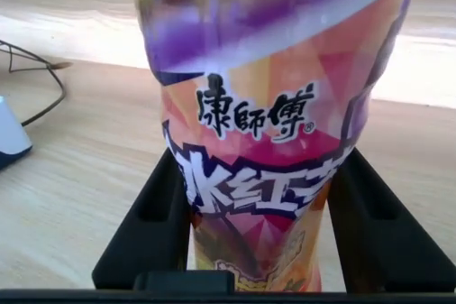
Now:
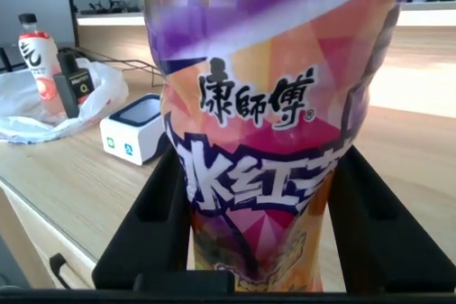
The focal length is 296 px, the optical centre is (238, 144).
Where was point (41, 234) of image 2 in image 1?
out of view
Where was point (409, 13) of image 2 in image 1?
out of view
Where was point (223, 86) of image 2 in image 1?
moved
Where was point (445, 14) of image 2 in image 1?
out of view
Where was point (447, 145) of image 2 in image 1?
[366, 139]
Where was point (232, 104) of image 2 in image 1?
moved
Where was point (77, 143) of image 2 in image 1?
out of view
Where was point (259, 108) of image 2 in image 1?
moved
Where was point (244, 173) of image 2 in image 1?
moved
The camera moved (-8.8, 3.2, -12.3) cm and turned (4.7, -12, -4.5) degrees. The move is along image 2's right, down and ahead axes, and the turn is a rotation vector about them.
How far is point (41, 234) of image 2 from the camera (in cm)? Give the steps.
In image 1: out of view, so can't triangulate
Estimated depth: about 38.3 cm
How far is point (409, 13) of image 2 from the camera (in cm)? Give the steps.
In image 1: out of view, so can't triangulate
Estimated depth: about 37.2 cm
